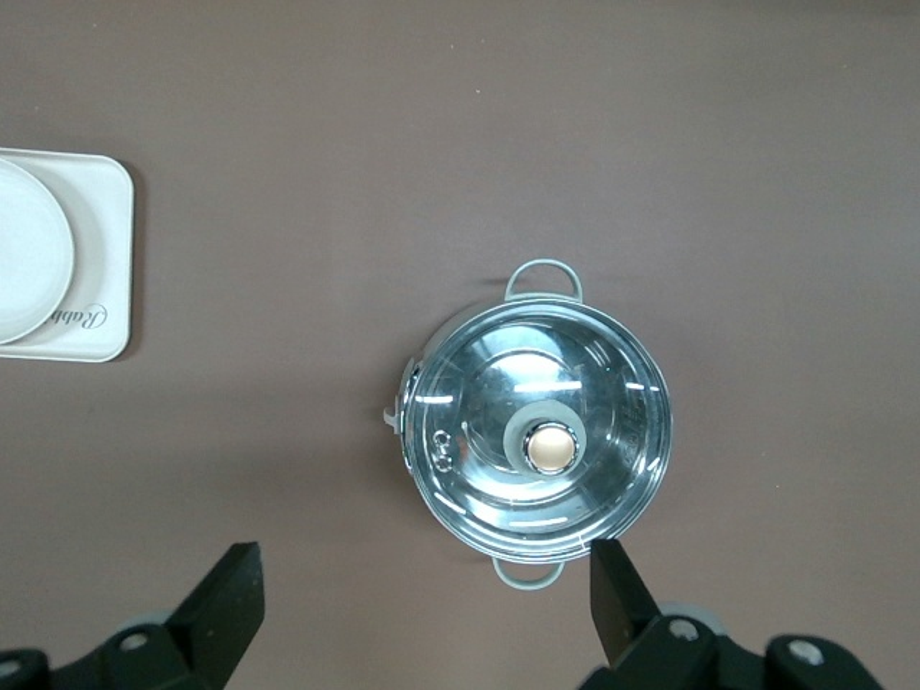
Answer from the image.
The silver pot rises 18 centimeters from the table.
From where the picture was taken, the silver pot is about 45 centimeters away.
